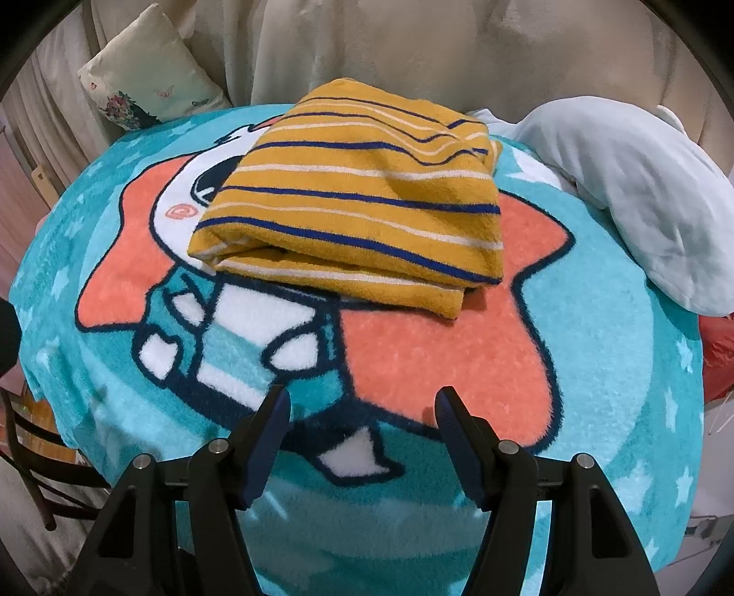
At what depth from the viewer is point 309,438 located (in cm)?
14.5

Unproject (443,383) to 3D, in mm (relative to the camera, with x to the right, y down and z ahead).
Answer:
(48, 41, 161)

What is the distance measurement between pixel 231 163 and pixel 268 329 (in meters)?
0.22

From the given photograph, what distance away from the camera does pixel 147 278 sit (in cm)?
19.4

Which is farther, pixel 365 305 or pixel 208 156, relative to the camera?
pixel 208 156

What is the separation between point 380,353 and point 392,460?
2.53 inches

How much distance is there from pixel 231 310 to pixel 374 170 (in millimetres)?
138

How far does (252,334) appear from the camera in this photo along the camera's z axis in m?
0.17

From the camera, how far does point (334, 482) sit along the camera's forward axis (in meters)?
0.14

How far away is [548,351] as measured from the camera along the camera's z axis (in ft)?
0.55

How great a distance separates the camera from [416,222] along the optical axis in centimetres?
16.5

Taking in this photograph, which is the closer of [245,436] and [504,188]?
[245,436]

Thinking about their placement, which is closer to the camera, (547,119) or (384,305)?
(384,305)

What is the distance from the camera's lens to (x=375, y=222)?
163 mm

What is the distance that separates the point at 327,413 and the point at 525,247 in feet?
0.67

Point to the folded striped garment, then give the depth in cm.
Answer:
[363,202], 17.1 cm

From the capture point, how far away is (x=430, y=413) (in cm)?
15.3

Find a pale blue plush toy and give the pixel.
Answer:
(633, 184)

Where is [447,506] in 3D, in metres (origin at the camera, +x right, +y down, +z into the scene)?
(0.048, 0.108, 0.127)
